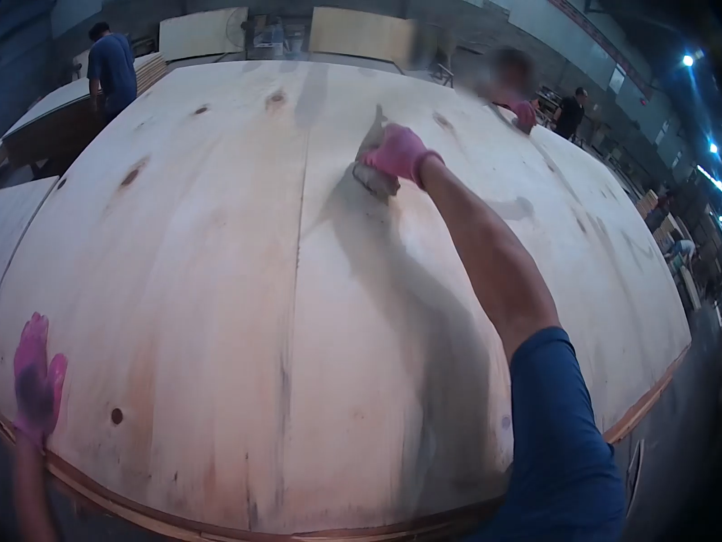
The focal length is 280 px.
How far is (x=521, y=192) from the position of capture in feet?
1.859

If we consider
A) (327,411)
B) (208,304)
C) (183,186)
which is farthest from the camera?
(183,186)

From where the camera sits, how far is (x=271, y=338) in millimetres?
281

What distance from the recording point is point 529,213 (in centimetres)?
52.7

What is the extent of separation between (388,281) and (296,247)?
0.414ft

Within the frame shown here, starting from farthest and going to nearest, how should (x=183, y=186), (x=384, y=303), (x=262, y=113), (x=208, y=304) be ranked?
(x=262, y=113) → (x=183, y=186) → (x=384, y=303) → (x=208, y=304)

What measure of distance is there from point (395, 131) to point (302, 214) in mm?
181

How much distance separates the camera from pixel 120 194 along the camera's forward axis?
1.104 feet

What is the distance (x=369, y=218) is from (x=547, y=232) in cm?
41.2

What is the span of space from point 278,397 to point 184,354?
0.114 meters

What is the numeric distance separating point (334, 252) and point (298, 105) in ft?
1.508

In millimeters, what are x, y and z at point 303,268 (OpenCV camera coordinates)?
(-71, -3, 337)

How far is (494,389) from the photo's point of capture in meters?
0.295

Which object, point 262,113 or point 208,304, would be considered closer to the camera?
point 208,304

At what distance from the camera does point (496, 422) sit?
0.274 meters

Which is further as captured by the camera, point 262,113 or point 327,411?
point 262,113

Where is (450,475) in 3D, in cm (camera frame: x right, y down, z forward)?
(10.4, 22.4, 23.2)

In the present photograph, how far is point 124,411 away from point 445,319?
401 millimetres

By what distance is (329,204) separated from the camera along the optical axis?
0.405 metres

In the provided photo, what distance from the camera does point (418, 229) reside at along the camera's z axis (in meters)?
0.412

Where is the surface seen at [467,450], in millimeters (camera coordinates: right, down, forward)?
(128, 205, 252)

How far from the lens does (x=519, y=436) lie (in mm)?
195

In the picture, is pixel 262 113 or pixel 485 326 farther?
pixel 262 113
